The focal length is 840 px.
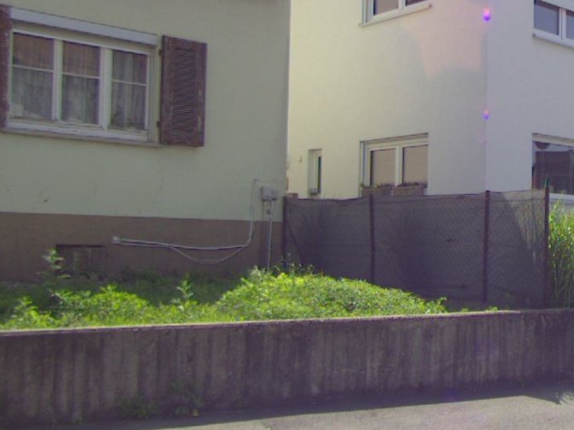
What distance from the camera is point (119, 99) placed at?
11.6 m

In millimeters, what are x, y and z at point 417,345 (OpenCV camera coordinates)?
(1163, 1127, 7463)

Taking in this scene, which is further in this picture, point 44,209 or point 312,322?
point 44,209

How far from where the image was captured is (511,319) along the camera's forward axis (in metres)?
7.70

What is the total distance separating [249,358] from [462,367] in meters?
1.95

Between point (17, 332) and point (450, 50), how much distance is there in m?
7.88

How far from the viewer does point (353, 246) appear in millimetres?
10883

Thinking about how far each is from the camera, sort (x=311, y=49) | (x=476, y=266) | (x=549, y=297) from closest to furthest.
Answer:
(x=549, y=297)
(x=476, y=266)
(x=311, y=49)

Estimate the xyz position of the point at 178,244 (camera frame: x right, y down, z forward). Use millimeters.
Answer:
(-1334, 374, 11521)

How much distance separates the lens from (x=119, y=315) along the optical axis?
8.01 m

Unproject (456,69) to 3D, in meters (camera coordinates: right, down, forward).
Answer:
(2.60, -2.17, 12.80)

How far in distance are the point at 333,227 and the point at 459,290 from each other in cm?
255

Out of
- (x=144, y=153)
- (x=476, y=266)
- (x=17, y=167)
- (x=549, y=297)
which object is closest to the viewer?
(x=549, y=297)

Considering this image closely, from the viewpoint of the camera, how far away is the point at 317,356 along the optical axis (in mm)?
7259

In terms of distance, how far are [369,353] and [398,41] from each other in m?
7.78

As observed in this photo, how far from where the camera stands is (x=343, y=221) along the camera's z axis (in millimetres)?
10986

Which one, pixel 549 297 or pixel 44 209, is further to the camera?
pixel 44 209

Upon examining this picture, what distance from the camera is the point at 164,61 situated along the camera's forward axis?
445 inches

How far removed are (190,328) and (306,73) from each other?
9.92m

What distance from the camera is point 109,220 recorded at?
1104 centimetres

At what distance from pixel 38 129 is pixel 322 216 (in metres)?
3.48

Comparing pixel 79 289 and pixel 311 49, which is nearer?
pixel 79 289

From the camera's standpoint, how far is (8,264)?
10488 mm
